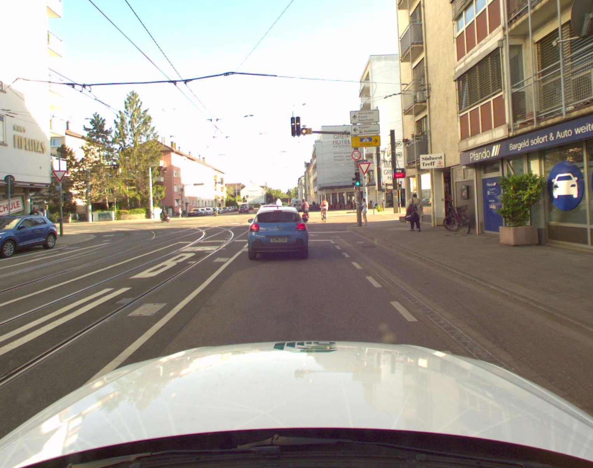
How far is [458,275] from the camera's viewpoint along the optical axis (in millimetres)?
7377

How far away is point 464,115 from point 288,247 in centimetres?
765

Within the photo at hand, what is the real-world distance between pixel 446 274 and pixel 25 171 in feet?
75.2

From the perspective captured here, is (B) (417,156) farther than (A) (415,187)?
No

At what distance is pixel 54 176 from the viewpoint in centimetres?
2288

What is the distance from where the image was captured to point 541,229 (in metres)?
9.97

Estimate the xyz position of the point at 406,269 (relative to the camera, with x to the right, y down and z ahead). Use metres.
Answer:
(2.47, 0.75, 8.62)

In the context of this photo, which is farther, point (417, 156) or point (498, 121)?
point (417, 156)

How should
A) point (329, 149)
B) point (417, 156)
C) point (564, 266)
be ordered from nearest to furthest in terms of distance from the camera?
1. point (564, 266)
2. point (417, 156)
3. point (329, 149)

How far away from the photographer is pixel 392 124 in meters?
59.6

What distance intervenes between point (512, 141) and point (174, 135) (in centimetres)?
1648

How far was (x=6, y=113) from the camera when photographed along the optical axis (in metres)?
17.7

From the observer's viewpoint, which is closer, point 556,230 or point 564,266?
point 564,266

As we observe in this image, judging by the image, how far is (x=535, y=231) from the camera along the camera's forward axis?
32.2 feet

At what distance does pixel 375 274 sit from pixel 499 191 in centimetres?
649

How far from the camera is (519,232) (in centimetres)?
983

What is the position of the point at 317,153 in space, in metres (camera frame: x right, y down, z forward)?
(4.04, -15.43, 71.80)

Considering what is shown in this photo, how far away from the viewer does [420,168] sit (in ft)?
53.2

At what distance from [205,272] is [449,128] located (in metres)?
11.7

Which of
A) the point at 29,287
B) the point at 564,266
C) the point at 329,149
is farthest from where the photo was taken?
the point at 329,149

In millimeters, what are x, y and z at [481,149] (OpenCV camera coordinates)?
(5881, -2696, 11804)

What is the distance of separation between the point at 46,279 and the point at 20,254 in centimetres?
858

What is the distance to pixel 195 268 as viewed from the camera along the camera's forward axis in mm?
9387
